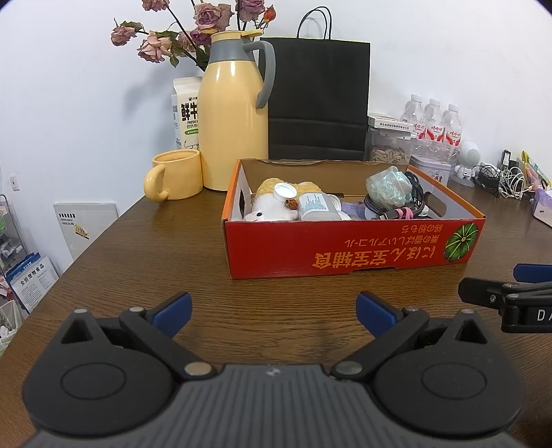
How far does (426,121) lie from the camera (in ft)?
1.87

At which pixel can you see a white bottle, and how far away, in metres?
[316,207], 0.268 metres

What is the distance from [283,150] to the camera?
581 millimetres

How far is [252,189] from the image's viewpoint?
0.45 metres

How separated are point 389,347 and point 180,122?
22.07 inches

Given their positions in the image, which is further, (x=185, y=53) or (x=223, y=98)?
(x=185, y=53)

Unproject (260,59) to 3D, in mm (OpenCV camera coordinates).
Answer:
(-32, -385, 489)

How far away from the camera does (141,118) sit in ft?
2.20

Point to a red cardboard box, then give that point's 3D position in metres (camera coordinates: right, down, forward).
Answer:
(352, 252), at (0.080, 0.023, 0.256)

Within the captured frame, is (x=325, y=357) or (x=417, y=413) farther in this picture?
(x=325, y=357)

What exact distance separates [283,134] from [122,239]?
0.41m

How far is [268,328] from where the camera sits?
0.21 metres

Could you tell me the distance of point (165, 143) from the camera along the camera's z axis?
0.71m

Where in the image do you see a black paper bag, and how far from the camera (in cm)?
[317, 100], 52.1 cm

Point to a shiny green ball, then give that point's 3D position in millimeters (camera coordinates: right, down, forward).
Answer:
(388, 186), at (144, -55, 301)

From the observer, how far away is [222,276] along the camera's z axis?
275 mm

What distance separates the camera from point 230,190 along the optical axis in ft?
0.97

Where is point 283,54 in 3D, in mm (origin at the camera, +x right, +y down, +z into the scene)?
(21, -392, 480)

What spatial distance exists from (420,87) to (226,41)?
53.1cm

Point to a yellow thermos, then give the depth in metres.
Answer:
(235, 114), 0.415 metres

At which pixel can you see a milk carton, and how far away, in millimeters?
(186, 110), 489 millimeters

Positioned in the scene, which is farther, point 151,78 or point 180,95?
point 151,78

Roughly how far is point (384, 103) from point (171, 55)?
0.55m
